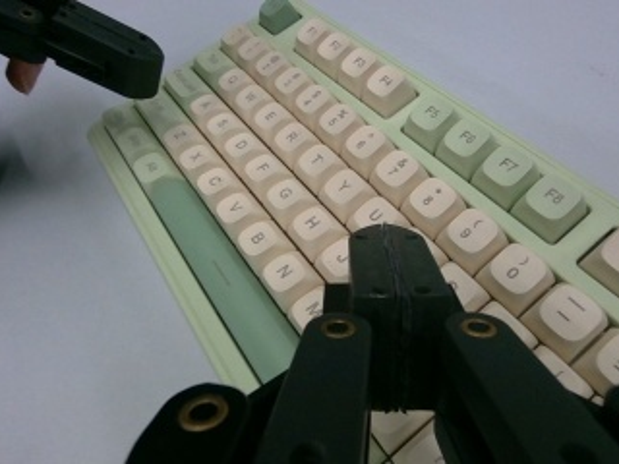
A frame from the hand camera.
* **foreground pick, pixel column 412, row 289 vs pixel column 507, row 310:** pixel column 412, row 289
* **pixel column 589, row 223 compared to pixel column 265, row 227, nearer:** pixel column 589, row 223
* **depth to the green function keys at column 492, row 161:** 144 mm
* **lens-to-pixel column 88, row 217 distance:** 230 mm
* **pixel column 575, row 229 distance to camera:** 133 mm
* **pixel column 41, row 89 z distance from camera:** 311 mm
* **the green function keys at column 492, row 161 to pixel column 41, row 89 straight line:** 312 mm
